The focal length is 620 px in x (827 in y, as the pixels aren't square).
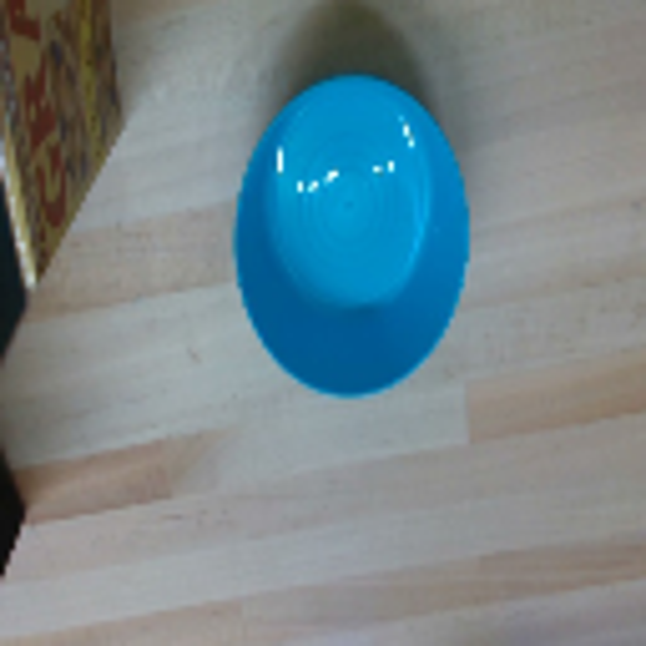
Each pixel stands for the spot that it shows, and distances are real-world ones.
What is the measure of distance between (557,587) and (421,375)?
0.170 m

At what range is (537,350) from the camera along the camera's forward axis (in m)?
0.375

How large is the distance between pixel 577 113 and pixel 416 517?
21.5 cm

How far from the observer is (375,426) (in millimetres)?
395

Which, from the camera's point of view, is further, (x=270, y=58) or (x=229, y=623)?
(x=229, y=623)

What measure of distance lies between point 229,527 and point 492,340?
0.647 ft

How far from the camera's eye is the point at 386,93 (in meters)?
0.317

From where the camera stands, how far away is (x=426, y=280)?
33.7 centimetres

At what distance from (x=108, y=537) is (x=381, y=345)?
0.221 meters

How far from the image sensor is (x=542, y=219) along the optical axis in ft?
1.131

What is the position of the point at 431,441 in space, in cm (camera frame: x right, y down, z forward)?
(6.9, 5.8, 39.9)

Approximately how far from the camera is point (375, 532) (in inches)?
16.78

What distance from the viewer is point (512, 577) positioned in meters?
0.441

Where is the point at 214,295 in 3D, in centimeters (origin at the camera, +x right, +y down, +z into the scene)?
(-6.3, -1.1, 36.0)

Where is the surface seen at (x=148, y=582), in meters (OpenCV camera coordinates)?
(-0.123, 0.138, 0.442)

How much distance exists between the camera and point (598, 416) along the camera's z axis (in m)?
0.392

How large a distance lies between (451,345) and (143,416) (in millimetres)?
193

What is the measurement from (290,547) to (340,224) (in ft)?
0.600

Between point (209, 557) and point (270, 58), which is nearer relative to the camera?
point (270, 58)

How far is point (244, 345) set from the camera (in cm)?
37.2
